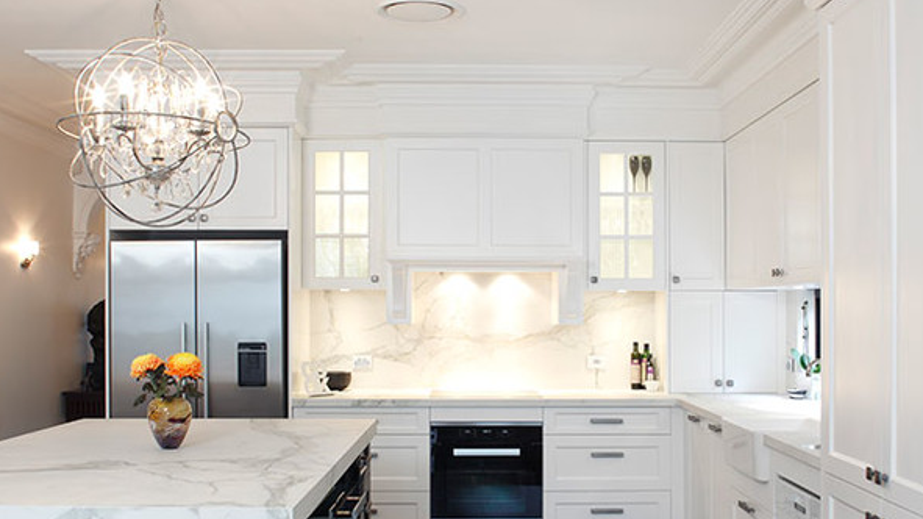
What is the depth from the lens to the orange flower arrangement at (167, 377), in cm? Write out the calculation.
Edge pixels: (130, 375), (203, 375)
Physical size parallel to the image plane ≈ 21.0 cm
Size in pixels = 203 − 130 = 73 px
Focal length ≈ 1080 px
Distance from the camera = focal length × physical size ÷ size in pixels = 1080 × 21.0 ÷ 73 = 310.7 cm
